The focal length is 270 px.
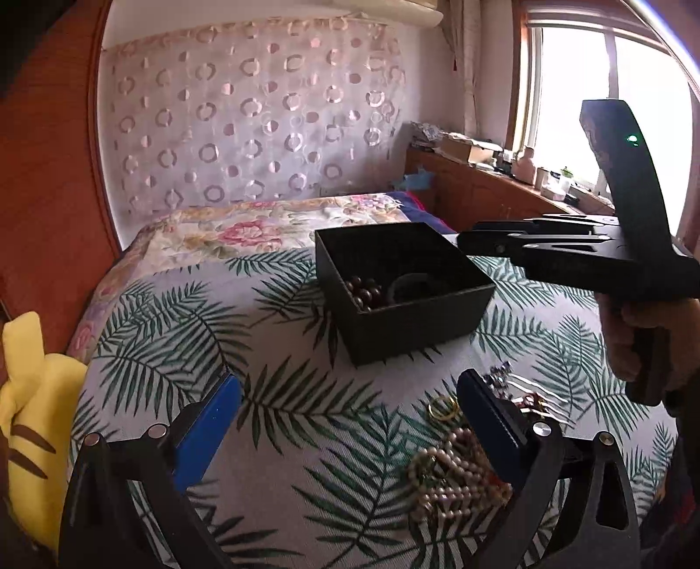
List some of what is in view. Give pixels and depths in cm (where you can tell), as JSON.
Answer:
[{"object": "yellow plush toy", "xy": [31, 407]}, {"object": "pearl necklace", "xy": [451, 477]}, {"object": "cluttered wooden cabinet", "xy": [495, 184], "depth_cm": 133.1}, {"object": "gold ring", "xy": [442, 408]}, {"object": "black open box", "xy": [420, 324], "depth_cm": 19.7}]

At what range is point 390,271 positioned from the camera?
29.5 cm

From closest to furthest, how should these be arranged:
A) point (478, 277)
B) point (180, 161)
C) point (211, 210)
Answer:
point (478, 277), point (211, 210), point (180, 161)

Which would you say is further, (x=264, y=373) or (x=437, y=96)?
(x=437, y=96)

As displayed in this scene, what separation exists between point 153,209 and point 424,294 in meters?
2.167

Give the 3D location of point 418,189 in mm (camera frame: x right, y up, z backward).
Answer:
(500, 784, -1788)

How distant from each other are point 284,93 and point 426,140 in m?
1.163

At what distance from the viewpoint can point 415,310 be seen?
0.608 ft

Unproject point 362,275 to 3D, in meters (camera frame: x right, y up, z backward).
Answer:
(0.013, 0.024, -0.286)

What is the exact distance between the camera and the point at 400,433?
0.532ft

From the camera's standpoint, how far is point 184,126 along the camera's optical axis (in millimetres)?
1341

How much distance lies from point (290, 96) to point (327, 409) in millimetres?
2057

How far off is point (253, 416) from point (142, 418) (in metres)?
0.095

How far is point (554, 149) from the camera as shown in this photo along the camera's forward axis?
1.257 metres

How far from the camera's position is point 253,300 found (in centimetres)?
26.2

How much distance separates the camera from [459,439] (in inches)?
6.09

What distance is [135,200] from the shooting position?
1.470 metres

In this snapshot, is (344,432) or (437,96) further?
(437,96)
